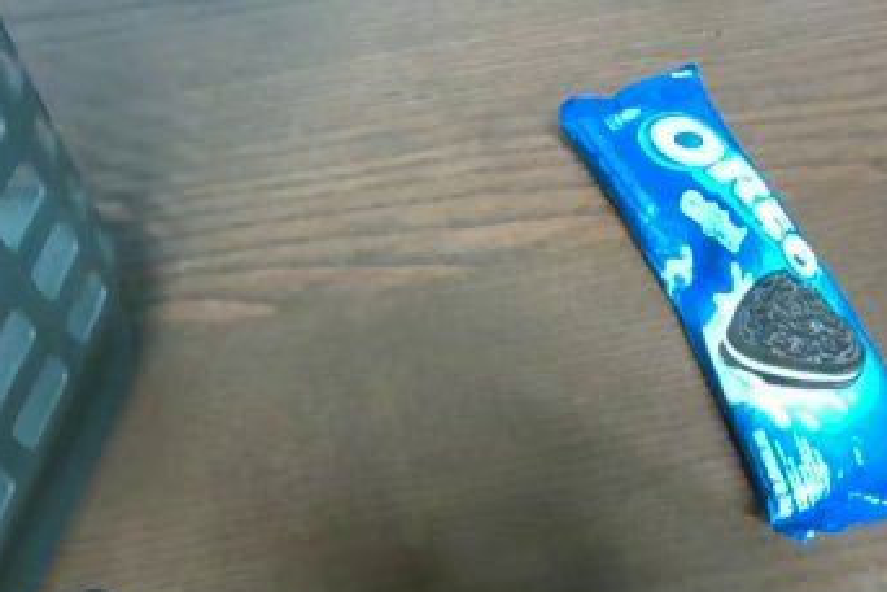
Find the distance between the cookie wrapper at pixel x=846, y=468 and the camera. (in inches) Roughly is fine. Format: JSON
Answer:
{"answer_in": 10}
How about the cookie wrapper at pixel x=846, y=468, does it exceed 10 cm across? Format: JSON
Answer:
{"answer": false}
